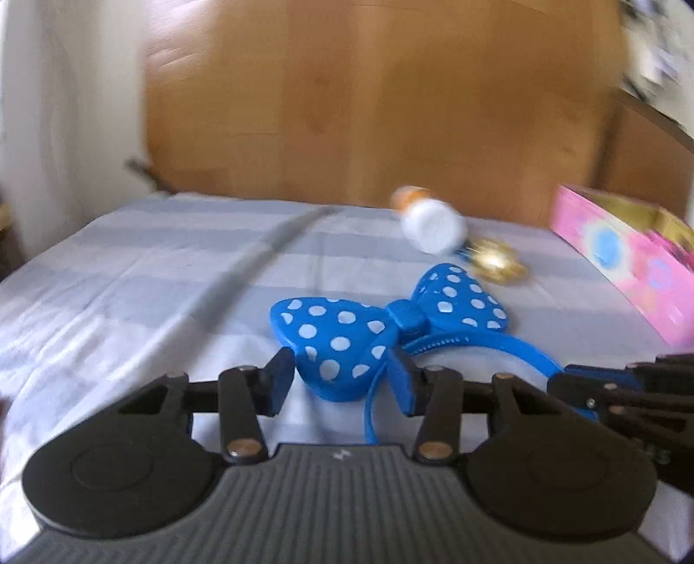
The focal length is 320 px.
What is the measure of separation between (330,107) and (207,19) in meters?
0.220

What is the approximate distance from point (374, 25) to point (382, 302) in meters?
0.330

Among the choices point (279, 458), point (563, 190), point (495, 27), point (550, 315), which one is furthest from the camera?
point (563, 190)

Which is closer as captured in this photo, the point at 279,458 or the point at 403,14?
the point at 279,458

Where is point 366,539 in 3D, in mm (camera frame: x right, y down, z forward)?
(4, 41, 39)

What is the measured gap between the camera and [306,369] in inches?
5.75

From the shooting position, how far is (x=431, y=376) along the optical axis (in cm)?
10.4

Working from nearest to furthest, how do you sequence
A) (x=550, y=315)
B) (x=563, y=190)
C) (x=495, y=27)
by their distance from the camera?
(x=550, y=315), (x=495, y=27), (x=563, y=190)

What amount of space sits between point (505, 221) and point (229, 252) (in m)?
0.374

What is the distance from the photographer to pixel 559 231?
390 mm

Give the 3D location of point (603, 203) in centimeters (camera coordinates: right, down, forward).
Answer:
(42.0, -12.7, 38.3)

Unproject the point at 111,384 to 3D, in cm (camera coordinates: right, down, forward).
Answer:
(-13.2, 5.8, 14.6)

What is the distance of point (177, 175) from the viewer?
1.410ft

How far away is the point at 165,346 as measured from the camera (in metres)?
0.173

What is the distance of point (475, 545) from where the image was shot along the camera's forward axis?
0.035m

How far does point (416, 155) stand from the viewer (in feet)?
1.304

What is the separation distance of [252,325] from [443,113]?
0.344m

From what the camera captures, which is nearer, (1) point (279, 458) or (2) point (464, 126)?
(1) point (279, 458)

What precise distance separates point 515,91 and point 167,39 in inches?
19.13

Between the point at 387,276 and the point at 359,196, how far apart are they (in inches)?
8.05

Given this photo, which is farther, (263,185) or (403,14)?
(263,185)

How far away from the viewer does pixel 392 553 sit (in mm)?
36

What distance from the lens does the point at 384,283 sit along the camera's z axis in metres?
0.257
